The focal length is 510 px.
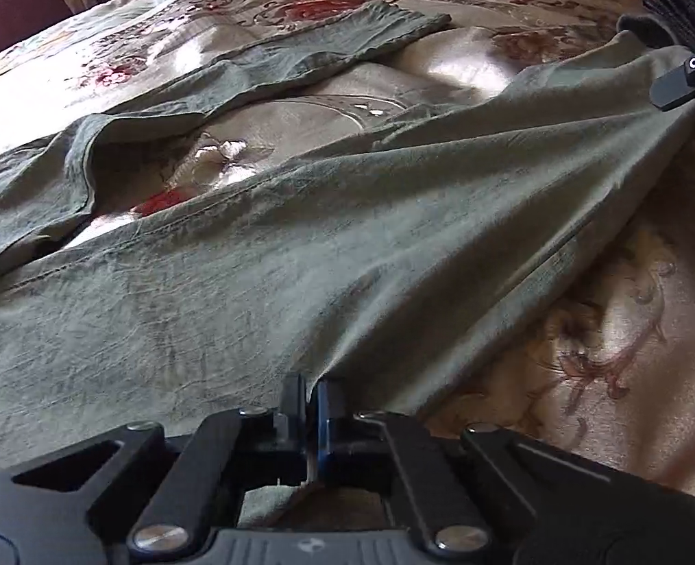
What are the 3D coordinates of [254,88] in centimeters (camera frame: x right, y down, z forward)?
(-7.1, -15.2, 37.5)

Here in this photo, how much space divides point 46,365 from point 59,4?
2.06m

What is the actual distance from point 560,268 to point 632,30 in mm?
325

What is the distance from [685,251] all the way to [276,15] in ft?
1.79

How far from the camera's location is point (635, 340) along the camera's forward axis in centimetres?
15.9

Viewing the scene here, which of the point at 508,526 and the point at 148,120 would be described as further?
the point at 148,120

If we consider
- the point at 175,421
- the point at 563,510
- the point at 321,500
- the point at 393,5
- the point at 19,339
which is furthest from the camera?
the point at 393,5

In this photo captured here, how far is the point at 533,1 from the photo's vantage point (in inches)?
17.04

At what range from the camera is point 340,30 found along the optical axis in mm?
488

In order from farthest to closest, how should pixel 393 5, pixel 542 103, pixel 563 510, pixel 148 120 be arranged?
pixel 393 5 > pixel 148 120 > pixel 542 103 > pixel 563 510

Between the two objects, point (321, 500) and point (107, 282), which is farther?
point (107, 282)

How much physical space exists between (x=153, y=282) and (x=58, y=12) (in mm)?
2038

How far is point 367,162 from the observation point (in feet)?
0.72

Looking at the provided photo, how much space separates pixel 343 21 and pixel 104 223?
368 millimetres

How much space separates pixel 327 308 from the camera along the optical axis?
177 mm

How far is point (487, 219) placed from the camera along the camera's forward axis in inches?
7.25

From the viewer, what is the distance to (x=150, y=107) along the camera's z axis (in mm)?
413

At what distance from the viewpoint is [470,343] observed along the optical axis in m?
0.17

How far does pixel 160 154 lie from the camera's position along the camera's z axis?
325 mm

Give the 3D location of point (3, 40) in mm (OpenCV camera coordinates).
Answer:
(-1339, -952, 1505)

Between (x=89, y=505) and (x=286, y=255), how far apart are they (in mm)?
151

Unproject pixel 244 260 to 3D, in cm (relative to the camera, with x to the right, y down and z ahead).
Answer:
(-4.3, -0.9, 21.0)

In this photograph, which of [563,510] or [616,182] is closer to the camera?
[563,510]
